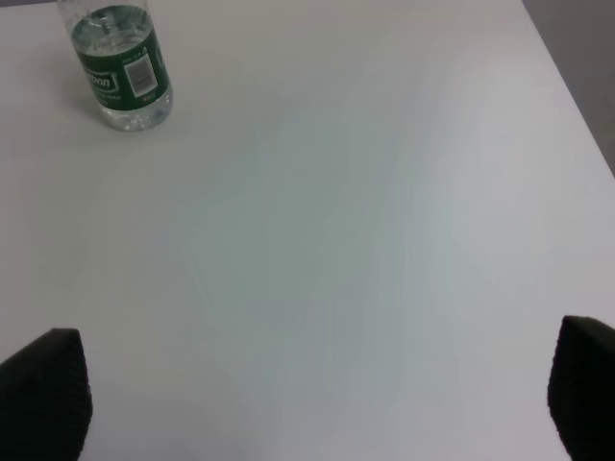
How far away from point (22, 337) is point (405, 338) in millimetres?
238

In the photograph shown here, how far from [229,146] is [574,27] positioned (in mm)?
482

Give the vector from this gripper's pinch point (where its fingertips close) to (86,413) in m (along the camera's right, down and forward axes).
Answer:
(-0.049, 0.006, 0.000)

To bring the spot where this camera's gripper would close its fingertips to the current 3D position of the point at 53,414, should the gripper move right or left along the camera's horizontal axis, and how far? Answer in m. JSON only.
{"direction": "left", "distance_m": 0.050}

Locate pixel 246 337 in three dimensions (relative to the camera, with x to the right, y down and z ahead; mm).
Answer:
(-36, 64, 359)

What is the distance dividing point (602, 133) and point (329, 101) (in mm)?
528

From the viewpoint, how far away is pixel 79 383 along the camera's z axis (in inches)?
4.55

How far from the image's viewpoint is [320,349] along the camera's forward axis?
352 millimetres

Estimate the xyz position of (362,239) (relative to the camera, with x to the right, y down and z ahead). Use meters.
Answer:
(0.040, 0.004, 0.400)

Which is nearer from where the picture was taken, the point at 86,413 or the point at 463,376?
the point at 86,413

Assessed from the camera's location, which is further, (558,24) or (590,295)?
(558,24)

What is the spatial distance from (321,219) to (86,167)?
0.618 feet

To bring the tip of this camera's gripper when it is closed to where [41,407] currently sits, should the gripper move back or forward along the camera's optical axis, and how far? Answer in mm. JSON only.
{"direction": "back", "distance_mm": 19}

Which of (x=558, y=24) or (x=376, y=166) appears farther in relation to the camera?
(x=558, y=24)

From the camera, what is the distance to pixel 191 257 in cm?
39.6

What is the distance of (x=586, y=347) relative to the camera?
0.355 ft

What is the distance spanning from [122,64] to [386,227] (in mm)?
219

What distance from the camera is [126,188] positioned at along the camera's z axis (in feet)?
1.428

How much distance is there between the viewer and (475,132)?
0.459 meters

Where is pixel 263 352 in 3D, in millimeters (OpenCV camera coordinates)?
(-25, 72, 352)

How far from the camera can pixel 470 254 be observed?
389mm

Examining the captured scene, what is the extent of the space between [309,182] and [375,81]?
127 millimetres

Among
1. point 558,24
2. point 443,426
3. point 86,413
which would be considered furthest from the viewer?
point 558,24

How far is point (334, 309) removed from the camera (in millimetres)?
368

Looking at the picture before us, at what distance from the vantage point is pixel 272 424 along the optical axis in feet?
1.071

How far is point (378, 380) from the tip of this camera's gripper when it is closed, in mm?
230

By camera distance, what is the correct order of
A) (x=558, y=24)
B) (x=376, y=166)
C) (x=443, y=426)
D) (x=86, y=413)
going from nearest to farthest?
(x=86, y=413)
(x=443, y=426)
(x=376, y=166)
(x=558, y=24)
